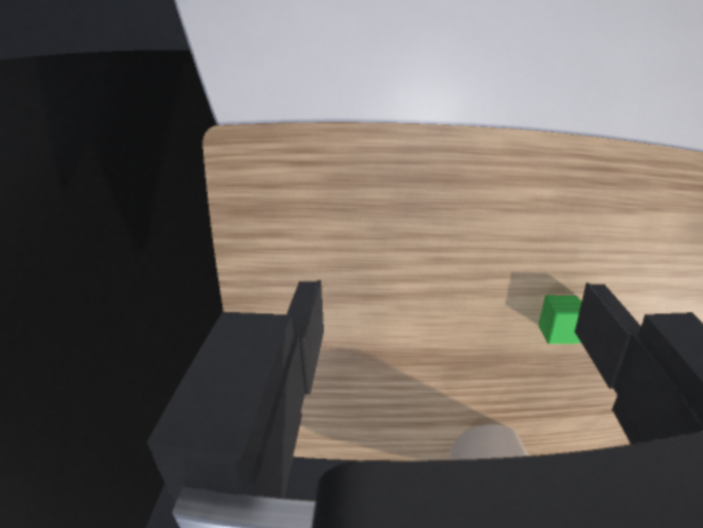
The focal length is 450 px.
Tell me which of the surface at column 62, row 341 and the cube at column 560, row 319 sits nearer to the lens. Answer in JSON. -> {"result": "cube at column 560, row 319"}
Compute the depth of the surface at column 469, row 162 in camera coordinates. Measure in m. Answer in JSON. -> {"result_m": 0.223}
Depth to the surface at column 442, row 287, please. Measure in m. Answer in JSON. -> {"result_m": 0.255}
